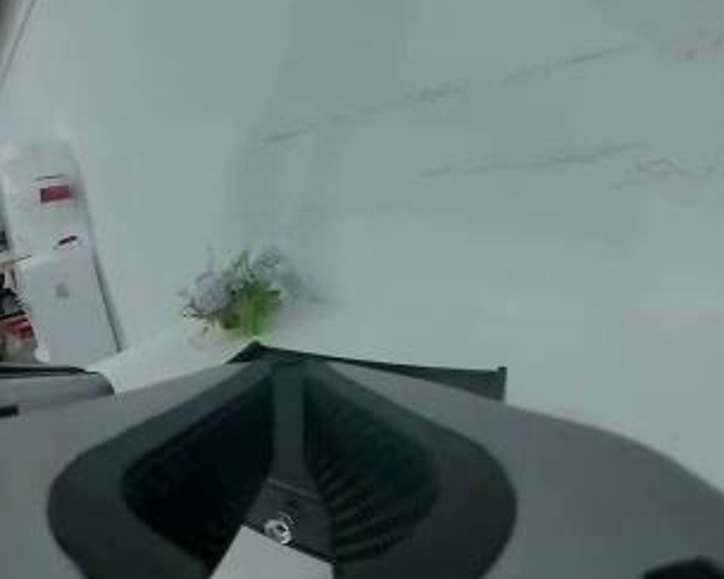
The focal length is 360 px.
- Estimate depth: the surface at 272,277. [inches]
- 22.3in.
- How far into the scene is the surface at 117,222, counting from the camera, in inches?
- 38.1in.
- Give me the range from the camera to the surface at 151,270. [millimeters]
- 936mm.
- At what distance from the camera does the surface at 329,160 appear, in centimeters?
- 51.9cm.
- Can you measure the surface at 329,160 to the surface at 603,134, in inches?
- 14.3in.
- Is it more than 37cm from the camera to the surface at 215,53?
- Yes.
